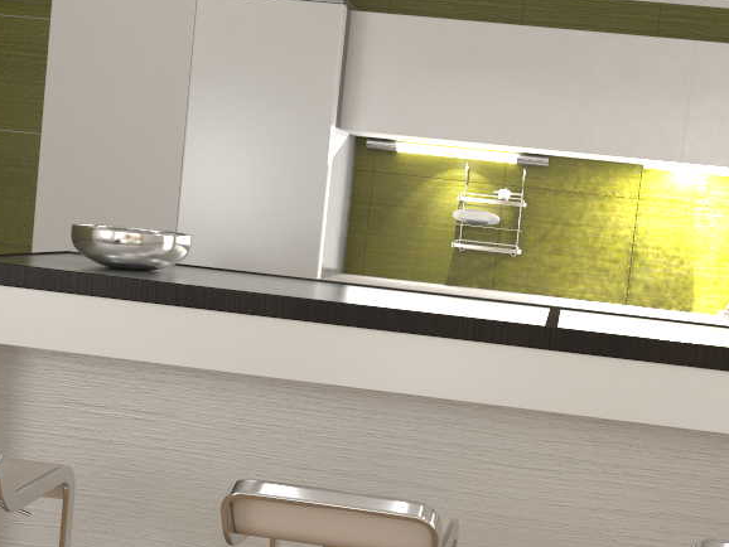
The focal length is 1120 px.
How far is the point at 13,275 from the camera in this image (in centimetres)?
277

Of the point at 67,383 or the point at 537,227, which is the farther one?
the point at 537,227

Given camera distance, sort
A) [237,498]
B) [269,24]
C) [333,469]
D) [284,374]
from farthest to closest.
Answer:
[269,24]
[333,469]
[284,374]
[237,498]

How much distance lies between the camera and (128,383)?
9.68 ft

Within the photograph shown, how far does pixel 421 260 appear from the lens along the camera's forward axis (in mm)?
4420

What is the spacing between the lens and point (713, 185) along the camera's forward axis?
4195 millimetres

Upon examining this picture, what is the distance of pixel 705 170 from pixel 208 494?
7.63 feet

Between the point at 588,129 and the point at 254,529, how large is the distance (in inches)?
92.1

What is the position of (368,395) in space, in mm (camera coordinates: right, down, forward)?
(12, 308, 2833)

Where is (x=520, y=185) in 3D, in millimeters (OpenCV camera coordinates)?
(608, -342, 4335)

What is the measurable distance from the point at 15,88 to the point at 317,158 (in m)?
1.15

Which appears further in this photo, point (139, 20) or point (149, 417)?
point (139, 20)

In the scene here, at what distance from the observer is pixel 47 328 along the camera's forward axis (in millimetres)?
2765

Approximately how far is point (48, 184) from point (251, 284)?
1.54 meters

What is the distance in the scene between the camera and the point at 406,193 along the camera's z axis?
14.5ft

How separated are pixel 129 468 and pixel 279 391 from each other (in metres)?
0.45

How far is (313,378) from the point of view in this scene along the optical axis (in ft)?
8.68

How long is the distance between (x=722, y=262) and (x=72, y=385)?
248 cm

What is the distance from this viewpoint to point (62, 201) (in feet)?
13.7

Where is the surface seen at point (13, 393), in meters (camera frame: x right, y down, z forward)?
(-0.92, 0.32, 3.01)

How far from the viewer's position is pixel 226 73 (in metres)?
4.05

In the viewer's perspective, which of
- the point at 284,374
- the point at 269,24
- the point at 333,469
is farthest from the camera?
the point at 269,24

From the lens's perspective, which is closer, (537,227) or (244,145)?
(244,145)
